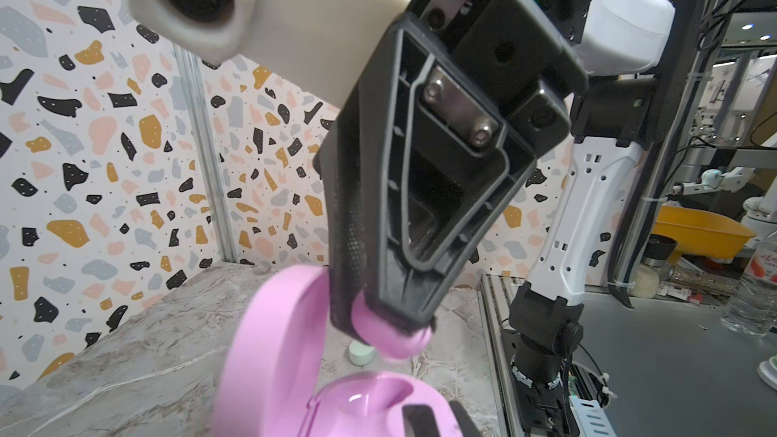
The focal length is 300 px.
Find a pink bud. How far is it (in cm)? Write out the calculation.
Location: (387, 335)
Edges: (351, 311), (421, 350)
Size in the image = sqrt((421 - 351)^2 + (350 - 311)^2) = 80 px
Physical size ≈ 2.0 cm
Depth = focal length * physical size / size in the image = 300 * 2.0 / 80 = 7.5 cm
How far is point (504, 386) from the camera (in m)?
0.472
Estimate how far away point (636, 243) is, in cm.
66.0
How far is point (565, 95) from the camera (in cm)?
11.0
